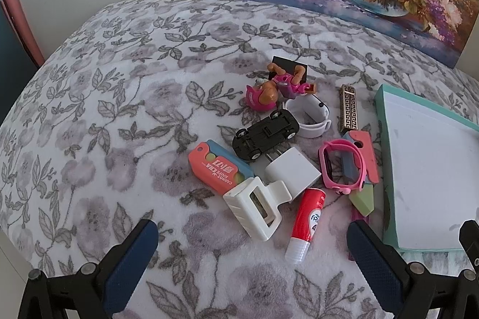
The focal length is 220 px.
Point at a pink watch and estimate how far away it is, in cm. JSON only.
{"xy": [339, 144], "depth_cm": 23.0}
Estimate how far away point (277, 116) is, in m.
0.245
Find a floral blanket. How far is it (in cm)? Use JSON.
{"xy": [86, 156], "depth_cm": 24.5}
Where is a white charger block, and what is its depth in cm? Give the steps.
Pixel: (291, 169)
Edge pixels: (276, 158), (305, 188)
Span in the image = √((305 - 276)² + (188 - 158)²) = 42 px
Actual span ≈ 4.2 cm
Depth = focal length × actual span / span in the image = 220 × 4.2 / 42 = 22.0 cm
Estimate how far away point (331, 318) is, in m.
0.169
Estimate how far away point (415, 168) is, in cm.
24.4
